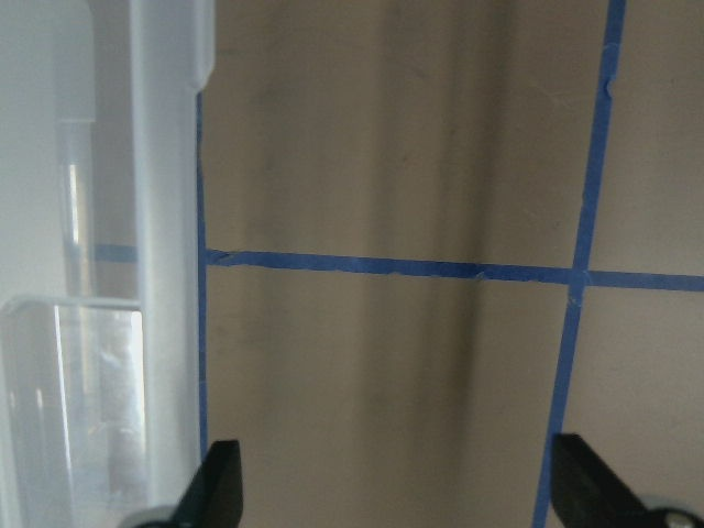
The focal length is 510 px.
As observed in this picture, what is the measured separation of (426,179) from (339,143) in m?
0.056

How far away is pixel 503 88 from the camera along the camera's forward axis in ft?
0.959

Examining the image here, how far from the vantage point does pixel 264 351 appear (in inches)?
12.96

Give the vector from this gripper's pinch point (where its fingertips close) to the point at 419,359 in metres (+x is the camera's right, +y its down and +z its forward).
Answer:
(0.030, 0.004, 0.170)

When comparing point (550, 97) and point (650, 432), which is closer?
point (550, 97)

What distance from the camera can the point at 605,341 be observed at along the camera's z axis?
32.8 cm

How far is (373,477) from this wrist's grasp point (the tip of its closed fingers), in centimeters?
21.0

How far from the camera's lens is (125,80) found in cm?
28.8

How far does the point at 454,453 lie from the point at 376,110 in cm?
23.0

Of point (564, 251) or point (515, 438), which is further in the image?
point (515, 438)

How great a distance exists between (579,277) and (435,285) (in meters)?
0.090

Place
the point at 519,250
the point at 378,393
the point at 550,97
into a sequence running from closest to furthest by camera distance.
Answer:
1. the point at 550,97
2. the point at 519,250
3. the point at 378,393

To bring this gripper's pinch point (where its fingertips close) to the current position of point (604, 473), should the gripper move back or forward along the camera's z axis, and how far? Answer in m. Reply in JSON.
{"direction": "back", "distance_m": 0.040}

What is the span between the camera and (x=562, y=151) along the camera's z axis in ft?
0.986

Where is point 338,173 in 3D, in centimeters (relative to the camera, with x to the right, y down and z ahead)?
(-1.0, -5.4, 30.3)

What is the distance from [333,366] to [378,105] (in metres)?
0.165

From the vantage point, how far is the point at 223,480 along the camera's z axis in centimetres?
12.7

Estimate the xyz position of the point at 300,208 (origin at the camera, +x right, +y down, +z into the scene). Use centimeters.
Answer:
(-3.2, -3.3, 30.8)

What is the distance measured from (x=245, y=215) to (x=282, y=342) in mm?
84

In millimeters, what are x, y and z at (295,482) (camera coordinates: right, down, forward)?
(-40, 150, 351)

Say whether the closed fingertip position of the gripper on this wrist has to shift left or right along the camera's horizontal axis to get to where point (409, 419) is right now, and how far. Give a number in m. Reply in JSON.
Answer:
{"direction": "right", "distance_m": 0.025}

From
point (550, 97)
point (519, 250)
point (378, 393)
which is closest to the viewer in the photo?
point (550, 97)

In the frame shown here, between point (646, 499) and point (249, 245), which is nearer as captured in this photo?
point (249, 245)

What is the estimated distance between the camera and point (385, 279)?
1.044 feet

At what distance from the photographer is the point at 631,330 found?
12.84 inches

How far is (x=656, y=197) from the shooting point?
307 millimetres
